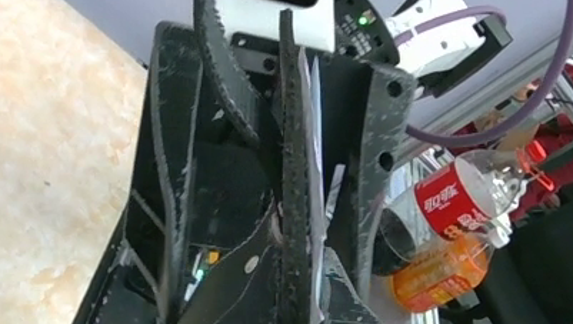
Prompt: Which sits in front relative to the camera, the spot at (463,30) or the spot at (540,63)?
Response: The spot at (463,30)

Prompt: Find the depth of the spot at (267,299).
Response: 10.5 centimetres

Prompt: What's the camera depth reading for the spot at (322,287)?
Response: 10.9 centimetres

Prompt: Where along the depth axis is the spot at (435,287), counting from the camera?
Response: 98.7 centimetres

Prompt: Camera-to-spot at (109,241) range?
Response: 65.7 centimetres

Prompt: What's the distance to the spot at (3,176) from the camera position?
Response: 60.4 centimetres

